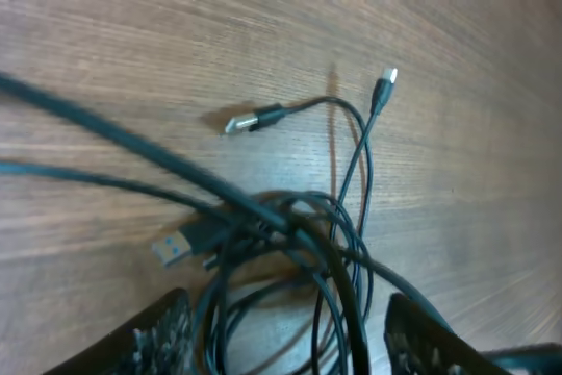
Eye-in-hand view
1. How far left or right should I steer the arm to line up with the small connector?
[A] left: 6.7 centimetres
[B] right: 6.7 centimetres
B
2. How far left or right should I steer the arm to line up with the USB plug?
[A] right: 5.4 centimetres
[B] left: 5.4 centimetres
B
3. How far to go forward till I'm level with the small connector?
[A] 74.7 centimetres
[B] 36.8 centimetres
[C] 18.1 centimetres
C
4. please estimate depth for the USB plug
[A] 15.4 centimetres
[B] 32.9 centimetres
A
